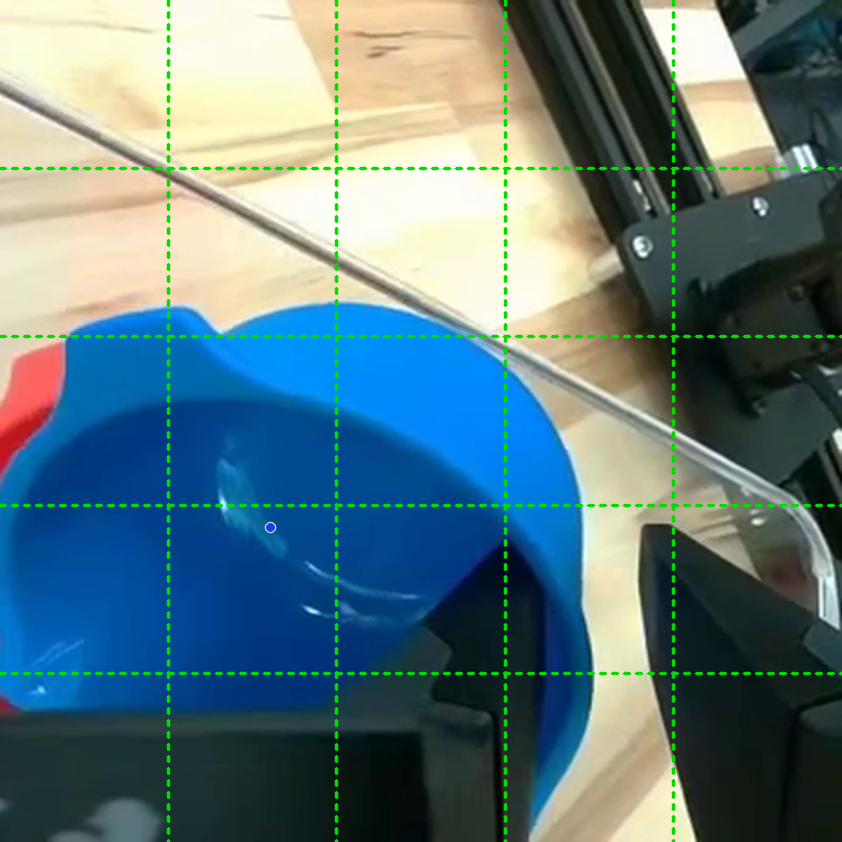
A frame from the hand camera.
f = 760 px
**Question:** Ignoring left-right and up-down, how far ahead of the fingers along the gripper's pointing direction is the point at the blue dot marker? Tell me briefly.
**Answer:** 0.6 inches.

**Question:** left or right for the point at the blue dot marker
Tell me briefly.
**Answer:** Confirmed: left.

